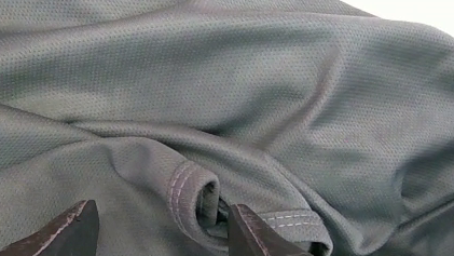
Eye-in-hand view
- How far are the pincers' tips from the grey cloth located at (x=46, y=54)?
- 7.1 cm
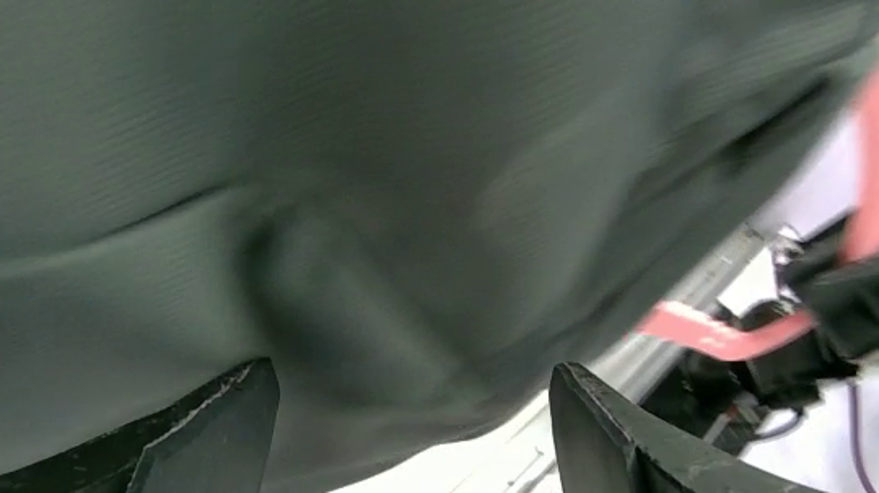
- How far are the pincers' tips from the grey cloth located at (x=404, y=153)?
- 5.9 cm
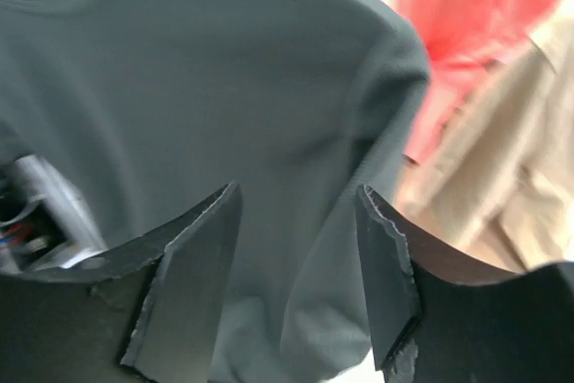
- How far are the pincers' tips from the fabric located at (x=538, y=134)?
- 24.4 cm
